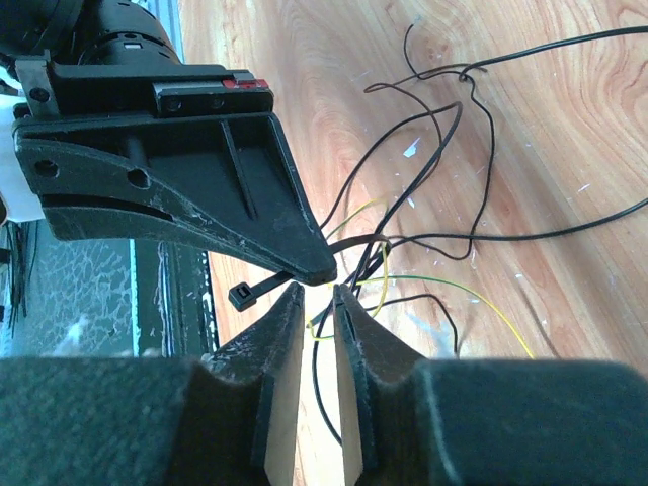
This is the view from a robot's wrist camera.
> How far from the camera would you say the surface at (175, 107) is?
0.161 meters.
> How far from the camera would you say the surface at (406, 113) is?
0.307 meters.
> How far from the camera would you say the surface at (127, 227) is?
0.166 meters.
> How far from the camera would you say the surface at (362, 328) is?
0.099 meters.
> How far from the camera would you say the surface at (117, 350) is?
0.451 meters.
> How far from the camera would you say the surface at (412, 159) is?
0.294 meters.
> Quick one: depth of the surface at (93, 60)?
0.190 meters.
